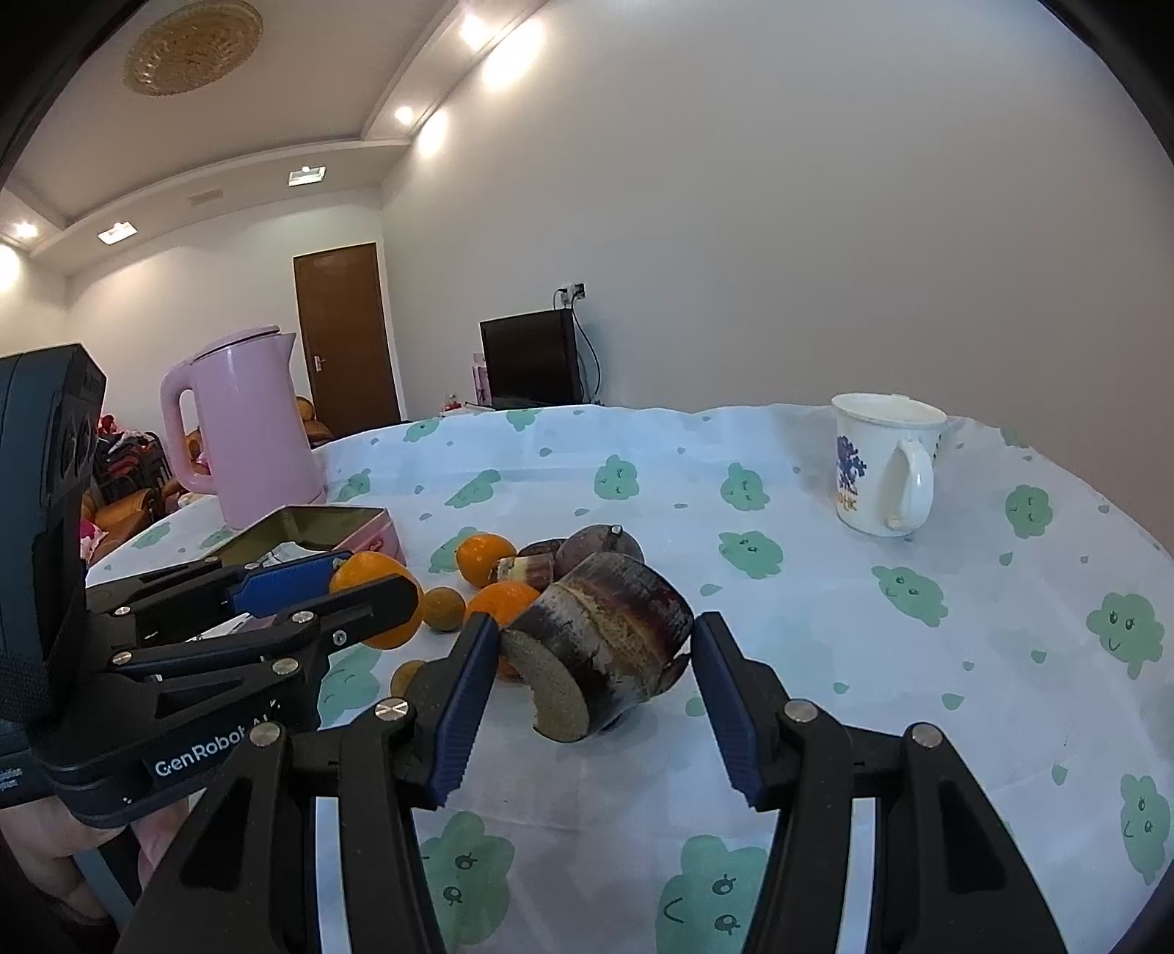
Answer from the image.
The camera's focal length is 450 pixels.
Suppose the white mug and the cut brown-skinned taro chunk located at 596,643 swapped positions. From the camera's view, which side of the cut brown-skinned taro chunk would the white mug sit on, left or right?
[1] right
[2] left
2
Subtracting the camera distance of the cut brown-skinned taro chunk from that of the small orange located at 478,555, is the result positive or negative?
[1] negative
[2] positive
2
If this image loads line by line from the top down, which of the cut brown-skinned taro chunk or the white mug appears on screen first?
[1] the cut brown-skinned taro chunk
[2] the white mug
2
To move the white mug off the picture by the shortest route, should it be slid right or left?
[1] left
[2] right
2
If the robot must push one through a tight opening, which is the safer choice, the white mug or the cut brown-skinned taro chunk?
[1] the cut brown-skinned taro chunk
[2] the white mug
1
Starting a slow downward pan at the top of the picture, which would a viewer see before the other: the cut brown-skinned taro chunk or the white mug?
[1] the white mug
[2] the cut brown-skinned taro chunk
1
